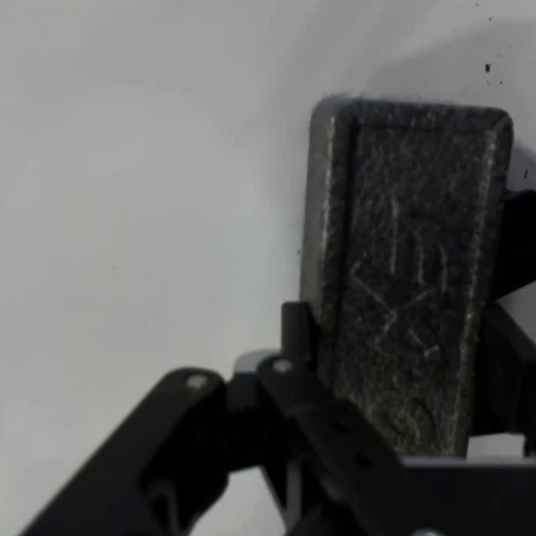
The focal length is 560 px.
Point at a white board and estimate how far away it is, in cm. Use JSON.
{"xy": [62, 190], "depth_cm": 15.9}
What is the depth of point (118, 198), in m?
0.165
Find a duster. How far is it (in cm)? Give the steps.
Location: (418, 212)
Opposite edges: (301, 268), (491, 285)
Size in the image = sqrt((491 - 301)**2 + (285 - 268)**2) = 191 px
Actual size ~ 5.6 cm
Depth = focal length * actual size / size in the image = 560 * 5.6 / 191 = 16.4 cm
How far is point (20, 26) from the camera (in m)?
0.152
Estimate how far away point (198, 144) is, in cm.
17.0
